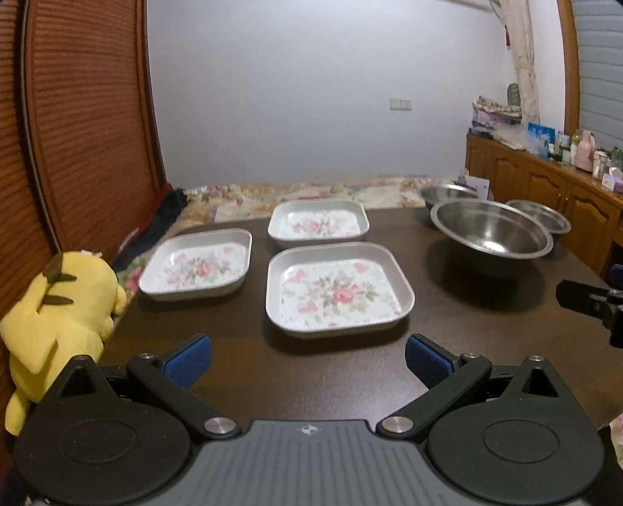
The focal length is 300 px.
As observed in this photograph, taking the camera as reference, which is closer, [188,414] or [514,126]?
[188,414]

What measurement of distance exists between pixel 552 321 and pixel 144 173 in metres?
1.445

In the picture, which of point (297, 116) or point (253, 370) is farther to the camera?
point (297, 116)

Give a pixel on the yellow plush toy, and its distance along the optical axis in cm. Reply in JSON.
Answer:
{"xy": [62, 323], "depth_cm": 46.6}

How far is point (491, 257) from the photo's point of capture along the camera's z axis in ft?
0.964

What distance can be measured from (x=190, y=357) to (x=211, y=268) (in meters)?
0.294

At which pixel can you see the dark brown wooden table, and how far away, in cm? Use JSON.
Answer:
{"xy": [348, 383], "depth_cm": 22.8}

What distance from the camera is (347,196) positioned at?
4.680 ft

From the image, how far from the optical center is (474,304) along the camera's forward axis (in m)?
0.300

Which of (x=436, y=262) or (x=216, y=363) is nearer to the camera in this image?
(x=216, y=363)

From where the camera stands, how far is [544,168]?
1.276 meters

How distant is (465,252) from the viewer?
31.9 cm

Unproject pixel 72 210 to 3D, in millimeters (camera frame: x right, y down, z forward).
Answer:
(-722, -140, 689)

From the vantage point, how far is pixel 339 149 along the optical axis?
7.200 feet

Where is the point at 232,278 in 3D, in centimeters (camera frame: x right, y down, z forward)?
(-10.1, 3.2, 37.5)

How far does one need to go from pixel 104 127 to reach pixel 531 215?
1280mm

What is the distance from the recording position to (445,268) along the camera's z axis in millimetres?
366

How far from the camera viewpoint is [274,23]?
66.66 inches

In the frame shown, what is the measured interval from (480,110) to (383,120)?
0.801 meters
